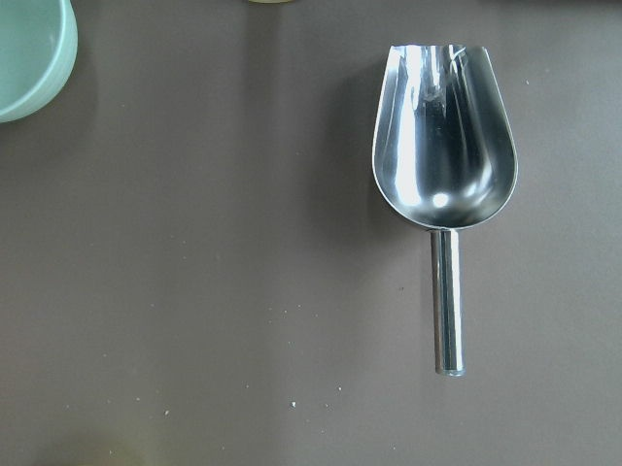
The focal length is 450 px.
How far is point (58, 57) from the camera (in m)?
0.292
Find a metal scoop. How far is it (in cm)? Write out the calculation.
Position in the image: (444, 146)
Edges: (445, 45), (445, 374)
Size in the image = 374 - 45 = 329 px
True size ≈ 23.2 cm
Depth = focal length * true size / size in the image = 450 * 23.2 / 329 = 31.7 cm
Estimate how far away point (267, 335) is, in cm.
34.3
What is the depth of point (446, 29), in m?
0.343
